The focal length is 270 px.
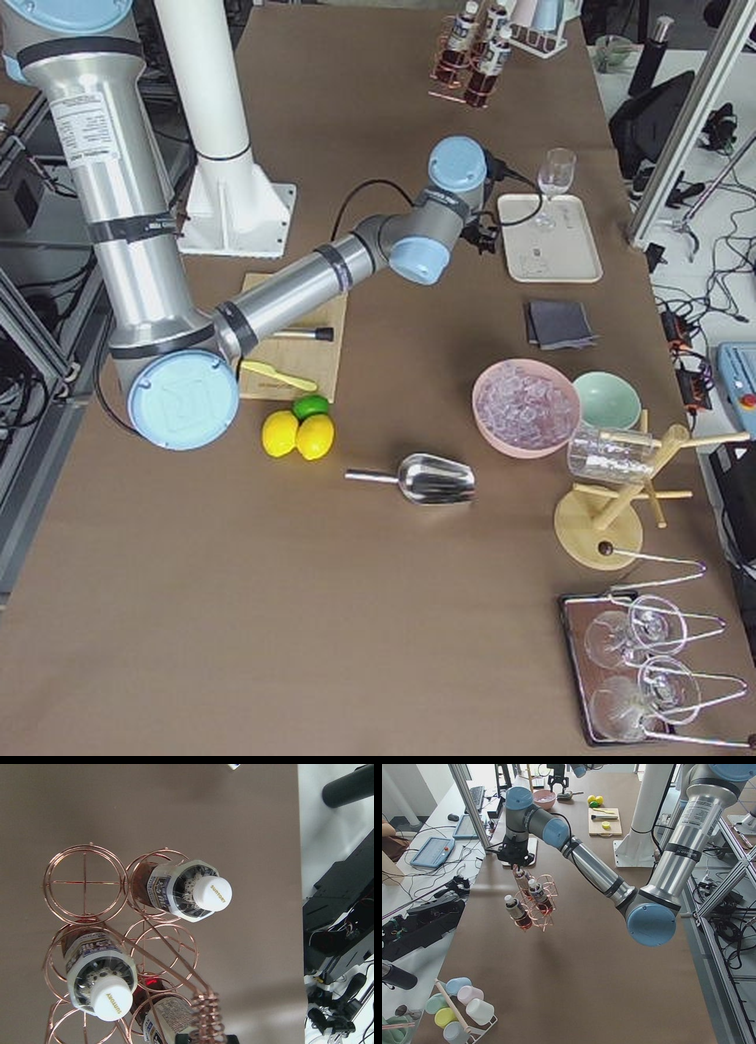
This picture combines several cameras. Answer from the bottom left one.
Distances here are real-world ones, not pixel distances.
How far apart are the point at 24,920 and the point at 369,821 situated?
35.81 inches

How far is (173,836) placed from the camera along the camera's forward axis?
528mm

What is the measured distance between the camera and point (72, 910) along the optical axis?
487 millimetres

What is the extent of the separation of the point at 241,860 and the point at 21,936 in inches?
17.30

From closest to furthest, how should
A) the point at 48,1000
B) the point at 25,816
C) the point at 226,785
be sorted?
the point at 25,816 < the point at 48,1000 < the point at 226,785

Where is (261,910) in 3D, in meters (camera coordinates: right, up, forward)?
(0.163, -0.011, 0.594)

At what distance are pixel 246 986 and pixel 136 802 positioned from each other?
0.444 meters

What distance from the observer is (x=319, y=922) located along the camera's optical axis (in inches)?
24.29

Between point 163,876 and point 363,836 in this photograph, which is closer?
point 163,876

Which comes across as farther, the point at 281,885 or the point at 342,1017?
the point at 342,1017

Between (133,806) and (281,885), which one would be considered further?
(281,885)

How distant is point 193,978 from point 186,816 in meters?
0.328

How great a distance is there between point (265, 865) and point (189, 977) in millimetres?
289

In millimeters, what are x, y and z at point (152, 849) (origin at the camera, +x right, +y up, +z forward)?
(-67, 106, 519)

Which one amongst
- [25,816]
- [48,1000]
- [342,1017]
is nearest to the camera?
[25,816]

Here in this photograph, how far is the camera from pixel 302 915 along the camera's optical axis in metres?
0.622

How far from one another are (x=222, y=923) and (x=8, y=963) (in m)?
0.402

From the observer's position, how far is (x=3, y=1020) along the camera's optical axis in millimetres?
469

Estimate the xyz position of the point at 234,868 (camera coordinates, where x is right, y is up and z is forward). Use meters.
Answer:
(0.099, 0.077, 0.569)

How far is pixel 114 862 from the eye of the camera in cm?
50.0

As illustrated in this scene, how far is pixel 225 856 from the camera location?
561mm

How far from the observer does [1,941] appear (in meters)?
0.459

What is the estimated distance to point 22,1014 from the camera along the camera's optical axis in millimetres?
477
